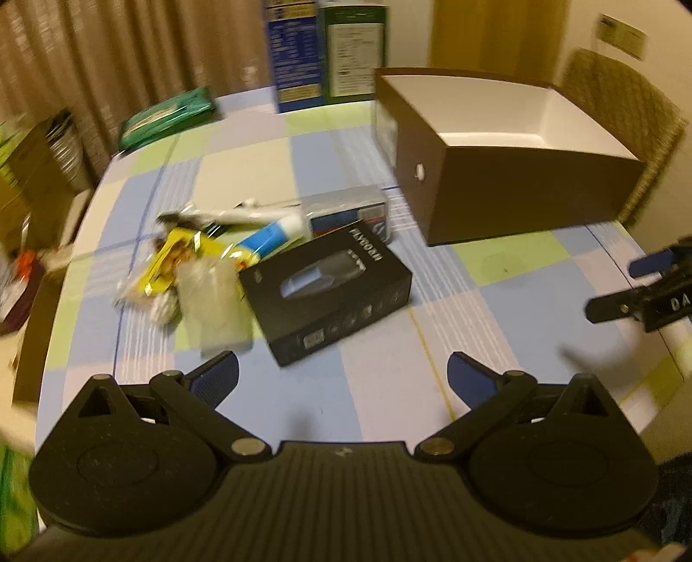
For the green packet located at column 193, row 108 to end up at the black product box located at column 311, row 295, does it shift right or left?
Options: left | right
right
if the fingers only open to 40mm, is the black product box located at column 311, row 295 narrow enough for them?
Options: Yes | No
No
On screen, must the cardboard box located at column 486, row 154 move down or up to reach the black product box located at column 311, row 295?
Options: down | up
down
Which direction, right or left, would a robot push the green packet to get it to the cardboard box located at column 486, row 154?
Options: right | left
right
In comparison to the black product box located at column 311, row 295, how is the green packet placed relative to the camera: farther or closer?
Options: farther | closer
farther
In image coordinates, must the green packet move up or down to reach the black product box located at column 311, row 295?
Options: up | down
down
Okay, so there's the cardboard box located at column 486, row 154. Is the green packet farther from the camera than that, or closer?
Options: closer | farther
farther
